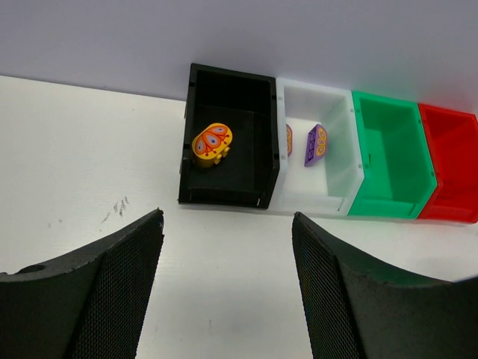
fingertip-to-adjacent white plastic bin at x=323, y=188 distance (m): 0.341
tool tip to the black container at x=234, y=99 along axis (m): 0.300
